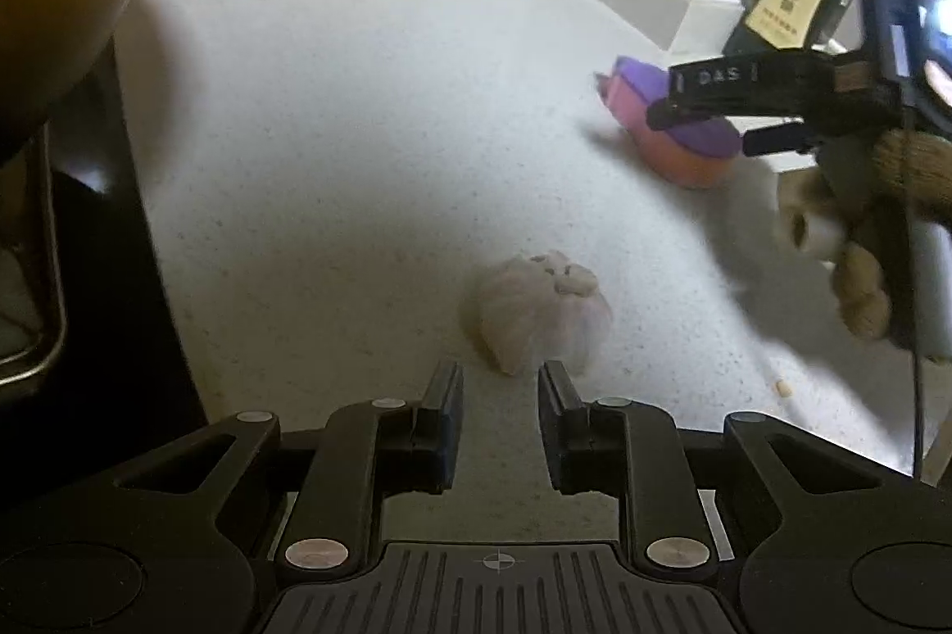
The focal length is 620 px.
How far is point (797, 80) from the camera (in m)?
0.243
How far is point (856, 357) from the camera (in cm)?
30.9
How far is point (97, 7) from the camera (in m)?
0.124
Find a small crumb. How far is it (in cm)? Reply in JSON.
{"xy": [784, 386], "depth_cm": 27.6}
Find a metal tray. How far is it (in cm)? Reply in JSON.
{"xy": [3, 342], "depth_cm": 16.4}
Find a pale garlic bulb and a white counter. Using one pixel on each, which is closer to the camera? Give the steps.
Pale garlic bulb: pixel (543, 314), depth ≈ 22.7 cm
White counter: pixel (346, 145), depth ≈ 31.0 cm
Depths: 22.7 < 31.0
Answer: pale garlic bulb
